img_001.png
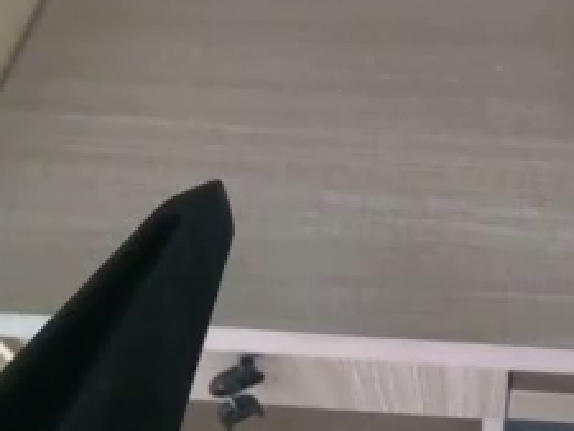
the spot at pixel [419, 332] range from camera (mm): 423
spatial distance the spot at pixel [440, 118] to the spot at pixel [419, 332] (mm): 143
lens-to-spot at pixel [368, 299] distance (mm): 439
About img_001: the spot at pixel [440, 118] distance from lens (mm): 502
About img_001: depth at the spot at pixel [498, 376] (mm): 481
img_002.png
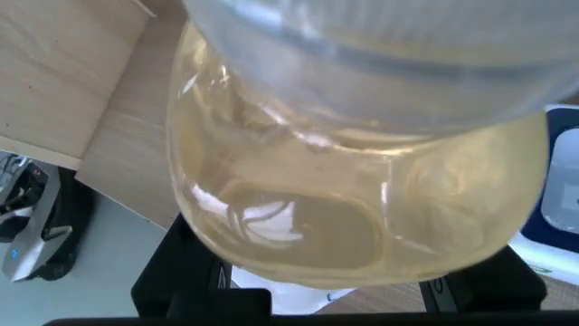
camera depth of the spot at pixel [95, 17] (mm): 477
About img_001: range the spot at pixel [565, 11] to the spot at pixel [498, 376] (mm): 242
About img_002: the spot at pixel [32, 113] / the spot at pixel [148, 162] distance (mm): 187
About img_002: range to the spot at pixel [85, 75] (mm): 490
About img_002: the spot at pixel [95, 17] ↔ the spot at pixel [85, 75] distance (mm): 95
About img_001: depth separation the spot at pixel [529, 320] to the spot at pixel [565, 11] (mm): 120
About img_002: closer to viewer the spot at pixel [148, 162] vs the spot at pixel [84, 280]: spot at pixel [148, 162]
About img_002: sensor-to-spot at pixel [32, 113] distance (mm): 449
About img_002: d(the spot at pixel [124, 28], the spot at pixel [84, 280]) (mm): 1392
